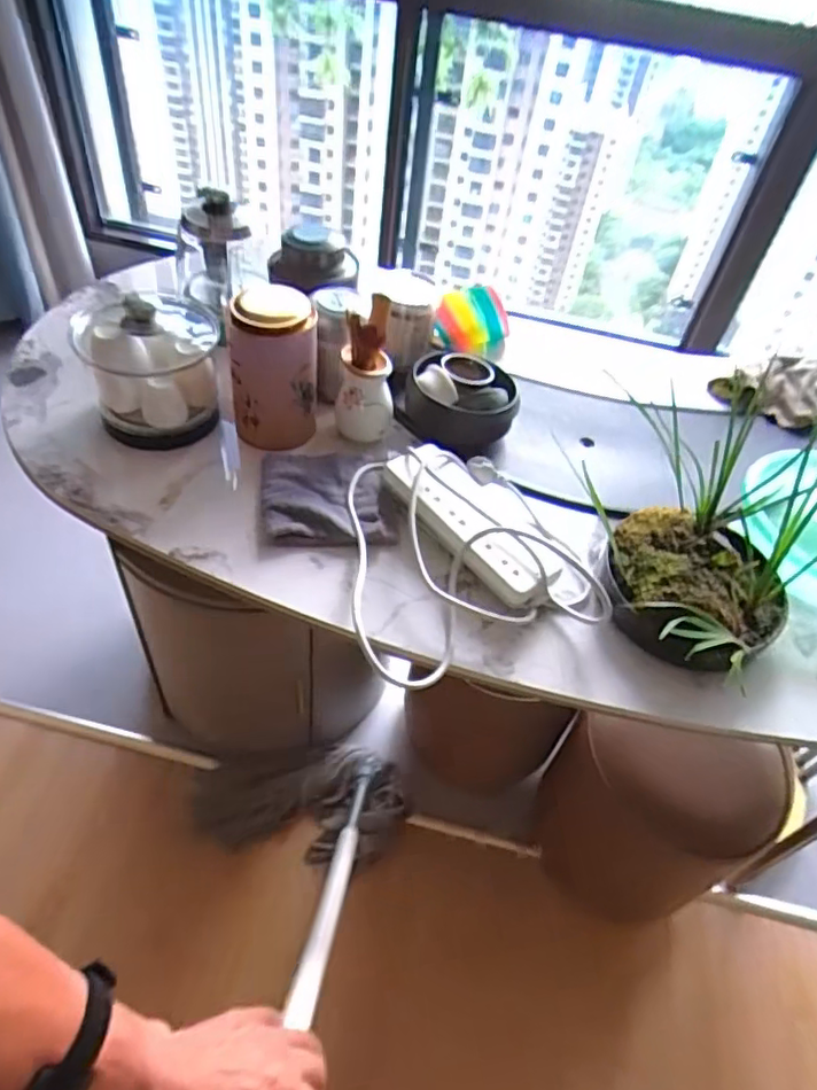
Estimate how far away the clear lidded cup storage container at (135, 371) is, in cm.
82.0
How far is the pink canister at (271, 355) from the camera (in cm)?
82.8
